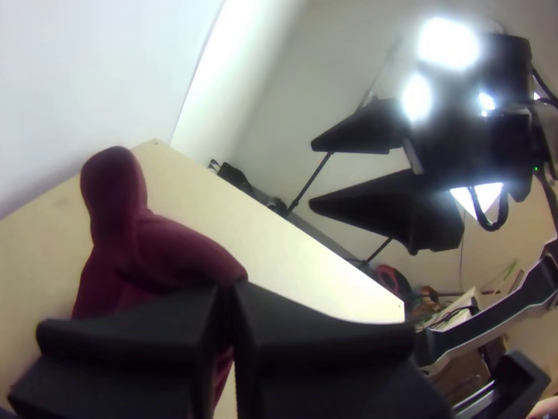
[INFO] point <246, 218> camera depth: 54.0 cm
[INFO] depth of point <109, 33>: 36.5 cm
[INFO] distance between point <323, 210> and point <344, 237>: 199.5 cm
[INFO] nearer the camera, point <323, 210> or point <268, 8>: Point <323, 210>
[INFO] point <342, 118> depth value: 165.2 cm
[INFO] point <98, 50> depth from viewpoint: 36.8 cm
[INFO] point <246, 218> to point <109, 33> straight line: 48.3 cm
